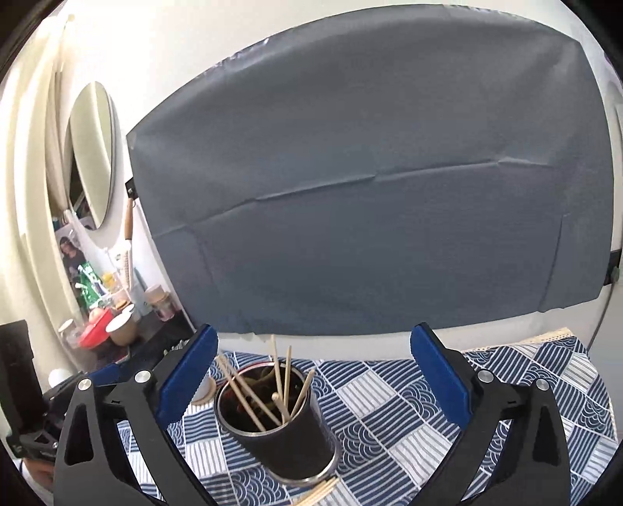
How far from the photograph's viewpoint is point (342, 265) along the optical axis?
42.8cm

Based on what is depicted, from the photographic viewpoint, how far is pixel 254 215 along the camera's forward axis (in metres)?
0.44

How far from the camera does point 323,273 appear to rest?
17.54 inches

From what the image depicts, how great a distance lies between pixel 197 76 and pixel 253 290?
49.1 cm

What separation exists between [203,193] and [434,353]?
1.615 ft

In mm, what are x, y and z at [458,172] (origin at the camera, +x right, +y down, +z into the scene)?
(229, -134, 302)

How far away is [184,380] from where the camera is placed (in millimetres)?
72

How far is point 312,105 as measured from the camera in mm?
327

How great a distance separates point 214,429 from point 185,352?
0.38 m

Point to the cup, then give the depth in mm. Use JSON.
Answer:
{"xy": [284, 432], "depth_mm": 171}

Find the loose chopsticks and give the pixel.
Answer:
(319, 492)

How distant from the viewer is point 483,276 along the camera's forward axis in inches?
13.85

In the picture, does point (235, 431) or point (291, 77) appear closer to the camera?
point (235, 431)

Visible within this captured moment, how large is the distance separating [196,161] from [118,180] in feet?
1.22

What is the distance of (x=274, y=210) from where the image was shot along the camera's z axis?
0.42 m

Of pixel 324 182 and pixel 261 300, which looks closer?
pixel 324 182

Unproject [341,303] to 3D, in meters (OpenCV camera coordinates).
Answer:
(0.061, 0.087, 0.463)

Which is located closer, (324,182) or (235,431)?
(235,431)

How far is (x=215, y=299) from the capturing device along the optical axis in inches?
22.62
